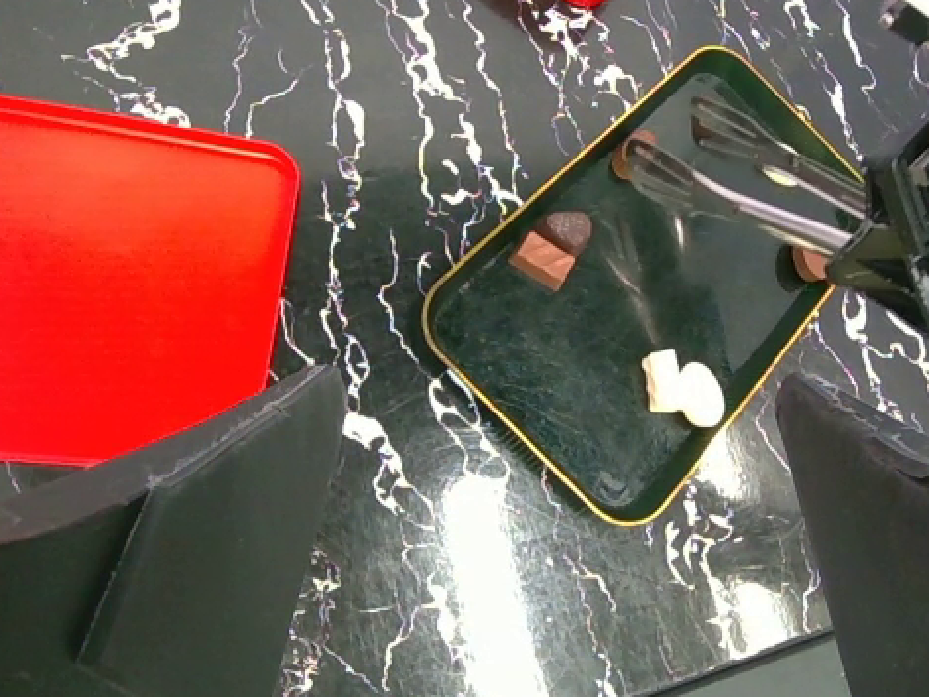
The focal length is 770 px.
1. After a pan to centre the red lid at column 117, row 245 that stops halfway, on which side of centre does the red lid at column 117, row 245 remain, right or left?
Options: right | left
left
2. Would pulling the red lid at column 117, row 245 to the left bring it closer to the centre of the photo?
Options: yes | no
no
